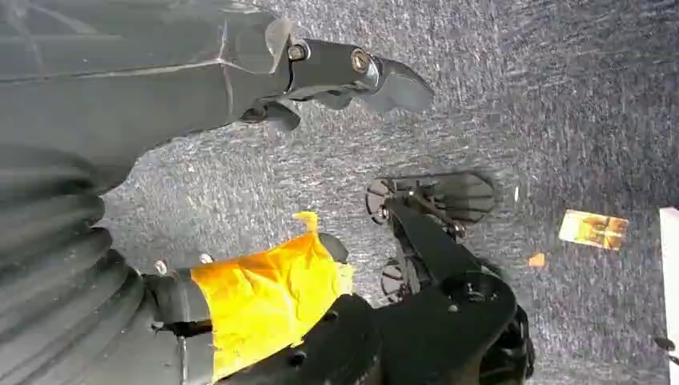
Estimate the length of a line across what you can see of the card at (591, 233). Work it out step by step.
Actual span ≈ 5.9 cm
Opposite edges: (590, 245), (595, 213)
Span in the image = sqrt((595 - 590)^2 + (245 - 213)^2) = 32 px
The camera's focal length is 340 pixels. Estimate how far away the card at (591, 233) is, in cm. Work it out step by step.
Depth = focal length * actual span / span in the image = 340 * 5.9 / 32 = 62.7 cm
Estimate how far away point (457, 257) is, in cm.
34.9
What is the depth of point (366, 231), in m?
0.785
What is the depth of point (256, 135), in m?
0.831
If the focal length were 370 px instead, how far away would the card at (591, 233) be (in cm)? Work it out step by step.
Depth = focal length * actual span / span in the image = 370 * 5.9 / 32 = 68.2 cm
